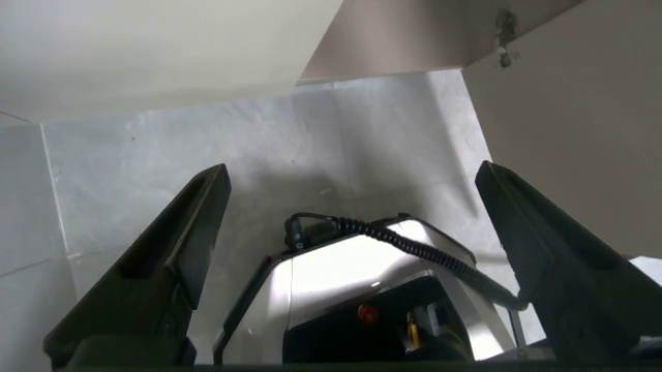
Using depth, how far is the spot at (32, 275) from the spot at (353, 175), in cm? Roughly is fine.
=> approx. 59 centimeters
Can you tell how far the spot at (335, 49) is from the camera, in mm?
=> approx. 603 millimeters
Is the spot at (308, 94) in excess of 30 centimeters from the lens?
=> yes
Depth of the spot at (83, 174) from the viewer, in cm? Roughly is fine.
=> approx. 61 centimeters
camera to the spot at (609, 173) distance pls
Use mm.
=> approx. 506 millimeters
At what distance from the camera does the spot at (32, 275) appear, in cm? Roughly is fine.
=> approx. 50 centimeters
